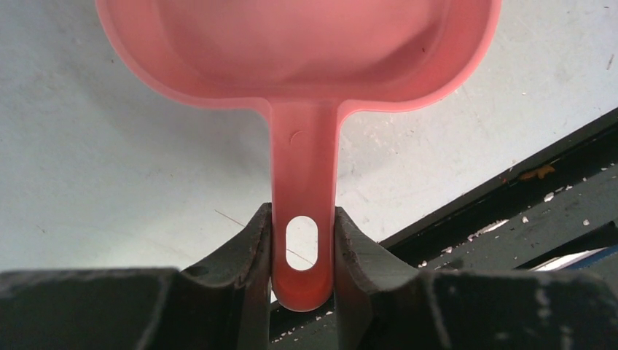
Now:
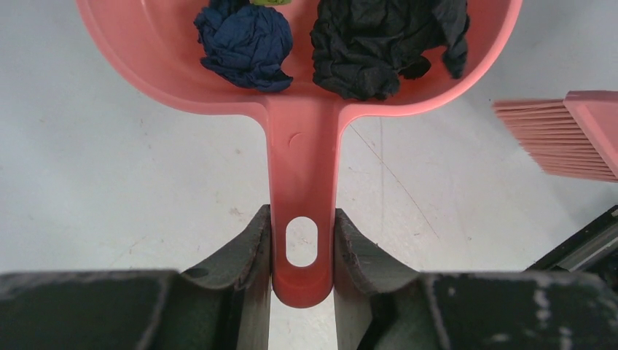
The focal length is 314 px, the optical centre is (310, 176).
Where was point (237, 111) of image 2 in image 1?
moved
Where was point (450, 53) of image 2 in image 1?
moved
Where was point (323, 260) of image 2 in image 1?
on the gripper
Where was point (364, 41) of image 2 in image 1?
moved
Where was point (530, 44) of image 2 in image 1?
out of view
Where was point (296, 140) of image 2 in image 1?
moved
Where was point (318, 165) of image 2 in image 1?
moved
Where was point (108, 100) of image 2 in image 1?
out of view
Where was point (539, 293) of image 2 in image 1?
on the gripper
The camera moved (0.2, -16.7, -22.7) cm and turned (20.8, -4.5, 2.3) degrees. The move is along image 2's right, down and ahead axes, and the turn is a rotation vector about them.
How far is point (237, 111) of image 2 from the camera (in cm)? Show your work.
Same point in image 1: it moved, so can't triangulate
Depth by eye ≈ 10.8 cm
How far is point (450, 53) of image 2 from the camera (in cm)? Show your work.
Same point in image 1: it moved, so can't triangulate
Depth by eye ≈ 10.6 cm
